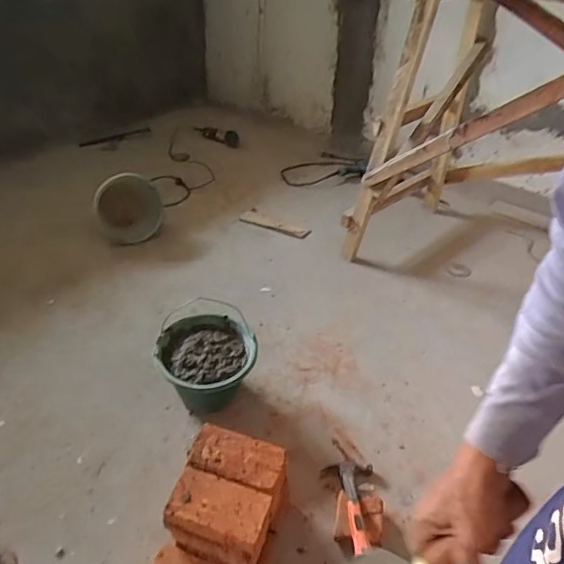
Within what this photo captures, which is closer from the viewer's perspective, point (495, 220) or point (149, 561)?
point (149, 561)

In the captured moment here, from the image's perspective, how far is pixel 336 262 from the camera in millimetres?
1828

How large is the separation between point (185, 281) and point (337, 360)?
59.0cm

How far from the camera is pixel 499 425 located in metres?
0.42

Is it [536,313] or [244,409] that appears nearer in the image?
[536,313]

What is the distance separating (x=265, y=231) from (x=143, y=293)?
1.860 feet

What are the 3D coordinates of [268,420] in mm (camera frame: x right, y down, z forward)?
(-34, 365, 1281)

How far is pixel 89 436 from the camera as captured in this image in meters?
1.20

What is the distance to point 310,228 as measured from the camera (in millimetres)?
1958

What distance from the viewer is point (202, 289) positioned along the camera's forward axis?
5.500 ft

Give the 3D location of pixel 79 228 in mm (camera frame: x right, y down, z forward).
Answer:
(-707, -186, 1705)

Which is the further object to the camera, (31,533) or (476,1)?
(476,1)

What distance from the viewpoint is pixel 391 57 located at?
98.60 inches

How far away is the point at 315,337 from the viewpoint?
1538mm

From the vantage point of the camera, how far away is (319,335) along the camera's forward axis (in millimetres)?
1547

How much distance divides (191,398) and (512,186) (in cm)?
177.2

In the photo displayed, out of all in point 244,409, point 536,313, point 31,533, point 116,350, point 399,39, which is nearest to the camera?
point 536,313

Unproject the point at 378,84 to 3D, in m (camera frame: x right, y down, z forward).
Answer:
(0.501, -1.025, 2.533)

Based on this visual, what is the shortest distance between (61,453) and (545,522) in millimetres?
1027

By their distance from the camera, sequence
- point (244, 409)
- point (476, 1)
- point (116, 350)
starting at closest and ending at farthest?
point (244, 409) → point (116, 350) → point (476, 1)

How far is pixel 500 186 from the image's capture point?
2.25 m

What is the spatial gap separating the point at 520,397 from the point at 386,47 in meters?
2.41

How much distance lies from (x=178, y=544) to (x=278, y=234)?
1205 mm
